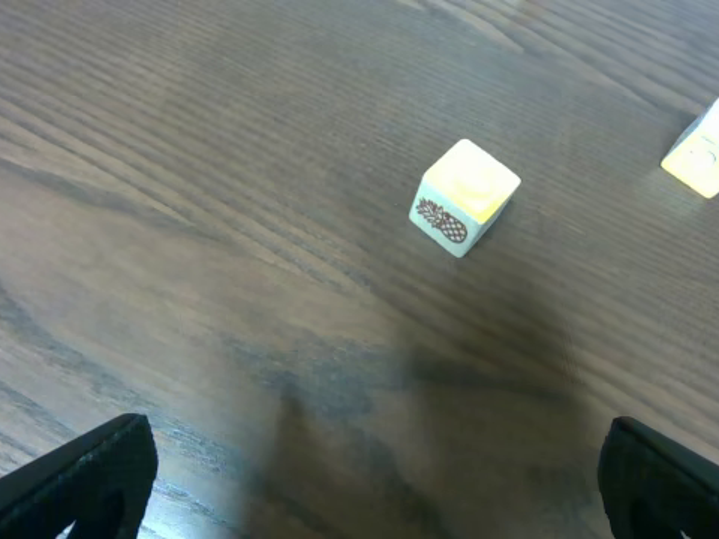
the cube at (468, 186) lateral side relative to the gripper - Right
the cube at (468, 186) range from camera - 7 inches
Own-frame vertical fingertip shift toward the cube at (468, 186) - Up
